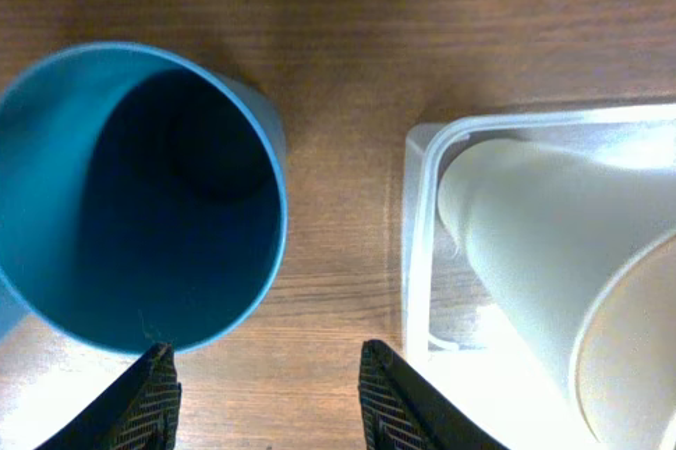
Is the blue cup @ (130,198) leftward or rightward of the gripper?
left
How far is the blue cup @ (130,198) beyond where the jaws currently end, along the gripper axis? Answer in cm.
roughly 12.8 centimetres
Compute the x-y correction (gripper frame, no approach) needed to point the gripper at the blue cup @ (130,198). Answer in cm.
6.9 centimetres left and 2.2 centimetres down
